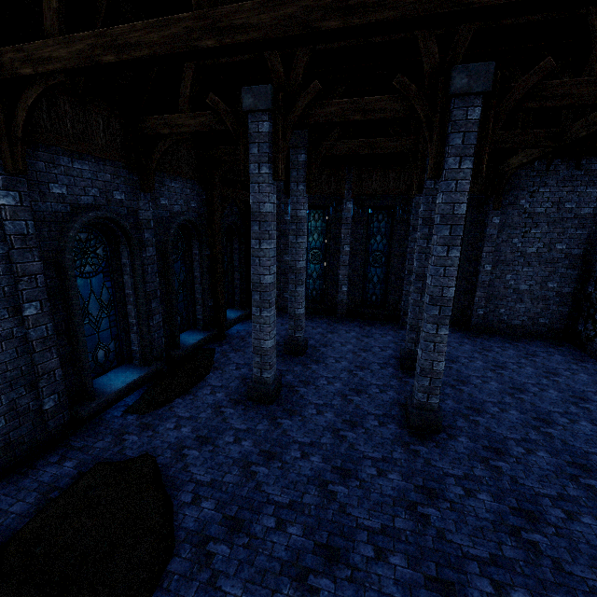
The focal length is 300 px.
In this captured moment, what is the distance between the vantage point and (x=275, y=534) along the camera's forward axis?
14.8ft

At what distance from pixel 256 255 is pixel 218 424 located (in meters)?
4.04

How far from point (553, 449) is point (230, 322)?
10.5 metres

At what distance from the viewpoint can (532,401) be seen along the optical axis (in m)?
8.12

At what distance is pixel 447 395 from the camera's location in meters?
8.35

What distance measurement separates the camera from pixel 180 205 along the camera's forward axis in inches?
369

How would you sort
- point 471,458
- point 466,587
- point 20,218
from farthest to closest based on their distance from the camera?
point 471,458 > point 20,218 > point 466,587

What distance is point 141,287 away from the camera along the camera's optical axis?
7.77 metres

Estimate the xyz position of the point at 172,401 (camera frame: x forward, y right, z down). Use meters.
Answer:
(7.79, -3.30, 2.69)

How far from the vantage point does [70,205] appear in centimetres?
611

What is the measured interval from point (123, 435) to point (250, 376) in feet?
11.7

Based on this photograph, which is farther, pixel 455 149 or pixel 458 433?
pixel 458 433

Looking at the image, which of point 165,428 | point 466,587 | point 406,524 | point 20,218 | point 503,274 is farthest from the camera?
point 503,274

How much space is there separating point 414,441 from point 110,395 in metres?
7.01

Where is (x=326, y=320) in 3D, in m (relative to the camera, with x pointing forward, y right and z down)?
(14.69, 1.35, 1.08)

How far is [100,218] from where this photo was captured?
6.66 m

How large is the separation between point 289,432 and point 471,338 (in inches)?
383

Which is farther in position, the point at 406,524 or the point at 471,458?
the point at 471,458

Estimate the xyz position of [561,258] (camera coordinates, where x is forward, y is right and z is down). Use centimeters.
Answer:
(1197, 1053, -159)

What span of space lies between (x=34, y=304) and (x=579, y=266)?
1733 centimetres

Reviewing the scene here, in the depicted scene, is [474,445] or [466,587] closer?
[466,587]

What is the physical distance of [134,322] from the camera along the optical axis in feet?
26.0

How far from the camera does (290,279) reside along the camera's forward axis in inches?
399
